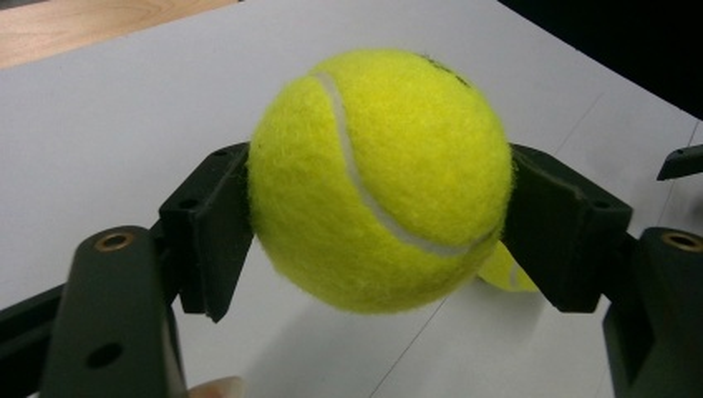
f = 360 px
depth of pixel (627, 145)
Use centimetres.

33.8 cm

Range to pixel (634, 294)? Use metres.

0.071 m

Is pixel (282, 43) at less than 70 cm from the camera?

Yes

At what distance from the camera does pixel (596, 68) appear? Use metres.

0.415 m

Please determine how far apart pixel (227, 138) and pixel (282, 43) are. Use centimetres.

12.1 cm

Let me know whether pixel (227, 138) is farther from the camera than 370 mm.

No

